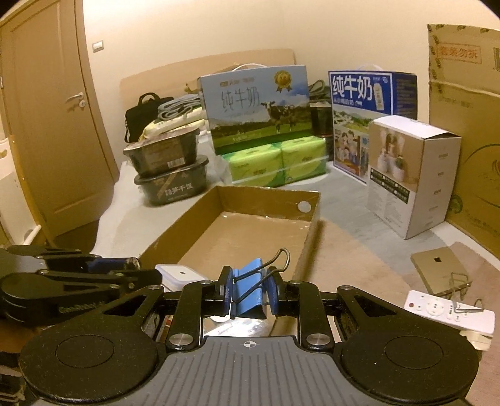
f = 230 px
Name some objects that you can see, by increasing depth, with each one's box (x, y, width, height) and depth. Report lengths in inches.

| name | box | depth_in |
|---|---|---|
| white product box | [367, 116, 94, 123] | 11.2 |
| blue milk carton box | [329, 71, 89, 112] | 17.4 |
| open cardboard box | [140, 186, 180, 94] | 17.8 |
| blue milk carton box | [198, 65, 114, 90] | 20.5 |
| green tissue pack | [222, 144, 62, 43] | 21.0 |
| black plastic food container | [123, 128, 76, 50] | 21.1 |
| green tissue pack | [275, 136, 53, 48] | 22.1 |
| black plastic food container | [134, 155, 75, 50] | 22.9 |
| folded gray cloth | [158, 94, 43, 27] | 42.5 |
| black bag | [125, 92, 48, 51] | 50.7 |

